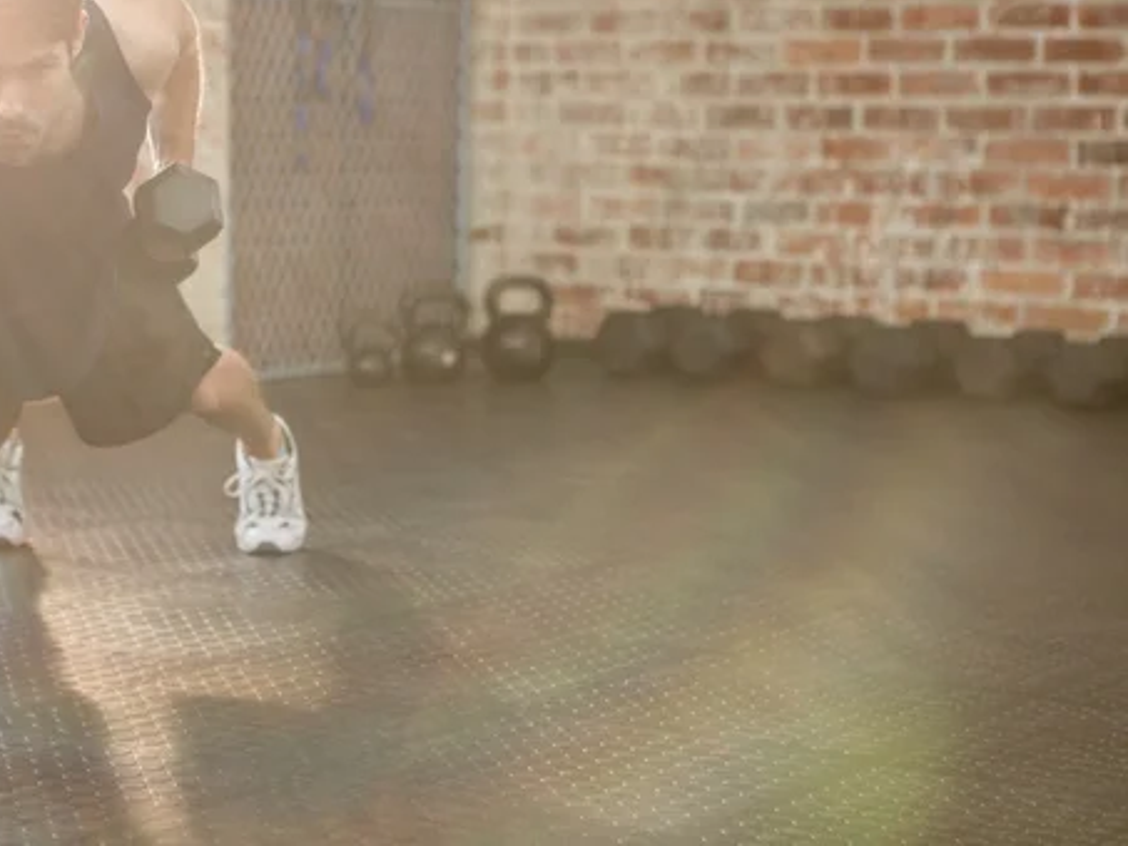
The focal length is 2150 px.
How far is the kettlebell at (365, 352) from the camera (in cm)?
575.4
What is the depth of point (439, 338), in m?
5.836
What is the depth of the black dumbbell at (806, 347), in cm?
578.1
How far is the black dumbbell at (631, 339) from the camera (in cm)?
597.7
